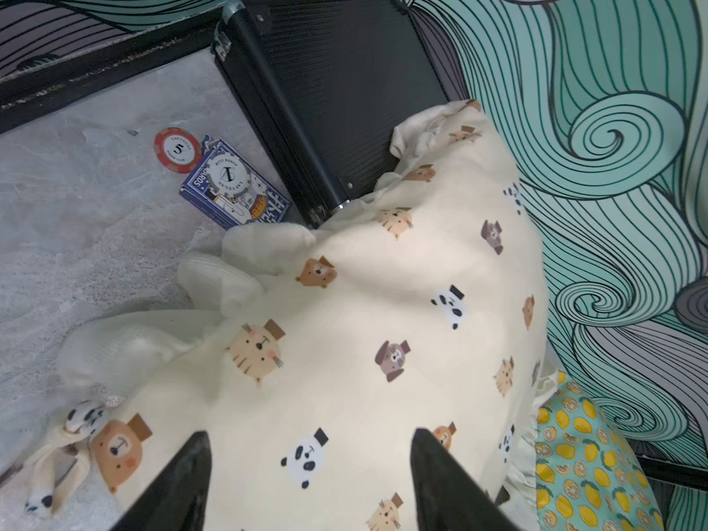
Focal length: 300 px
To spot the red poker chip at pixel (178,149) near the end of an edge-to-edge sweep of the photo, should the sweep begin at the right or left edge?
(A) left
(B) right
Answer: B
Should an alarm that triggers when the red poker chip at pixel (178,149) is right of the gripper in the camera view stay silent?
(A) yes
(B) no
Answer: A
